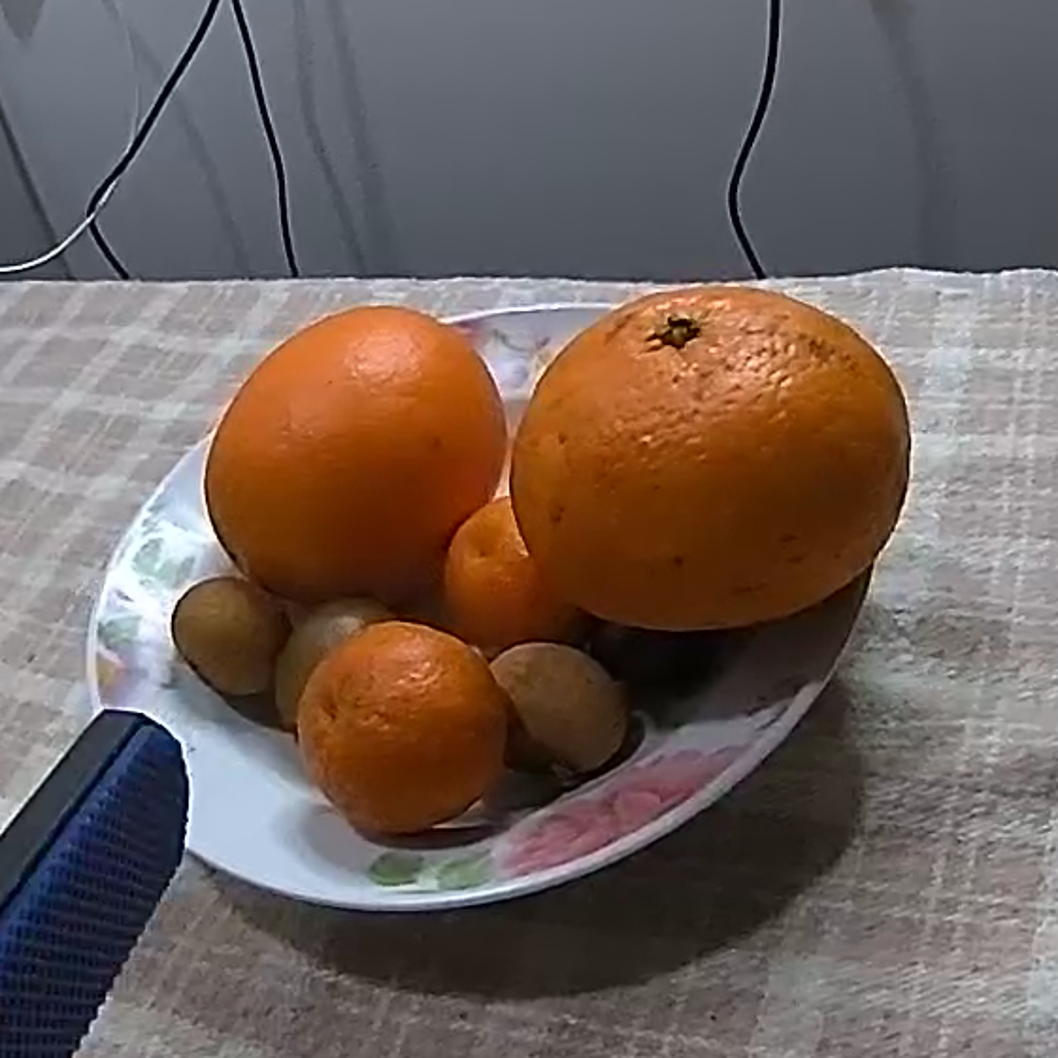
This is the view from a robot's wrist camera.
Prompt: The orange seen at (710, 449) would fall on which page of a book spread, right or left, if the image is printed mirrored?
Response: left

Prompt: Which way should the camera turn, left or right, for the orange seen at (710, 449) to still be visible after whatever is at the centre of the current view has left the frame?
Response: right

